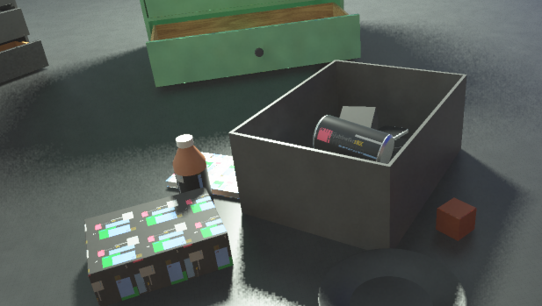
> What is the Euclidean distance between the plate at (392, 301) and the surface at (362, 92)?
0.569 meters
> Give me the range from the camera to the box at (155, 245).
0.833 meters
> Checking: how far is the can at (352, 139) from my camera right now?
0.839 meters
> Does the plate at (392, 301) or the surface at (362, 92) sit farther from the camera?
the surface at (362, 92)
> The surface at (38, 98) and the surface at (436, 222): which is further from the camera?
the surface at (38, 98)
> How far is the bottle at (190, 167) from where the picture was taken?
0.960 meters
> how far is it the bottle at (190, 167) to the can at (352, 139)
0.305 meters
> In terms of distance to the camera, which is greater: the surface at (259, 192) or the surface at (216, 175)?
the surface at (216, 175)
